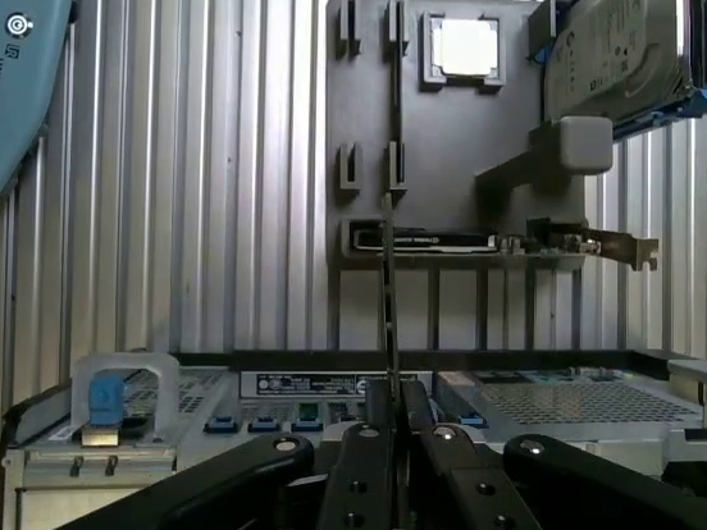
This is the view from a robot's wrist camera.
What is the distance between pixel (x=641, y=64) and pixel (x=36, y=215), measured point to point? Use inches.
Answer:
16.5
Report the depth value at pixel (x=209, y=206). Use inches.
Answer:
15.2
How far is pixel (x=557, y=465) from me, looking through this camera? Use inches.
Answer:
3.8
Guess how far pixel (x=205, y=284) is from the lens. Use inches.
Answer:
15.2
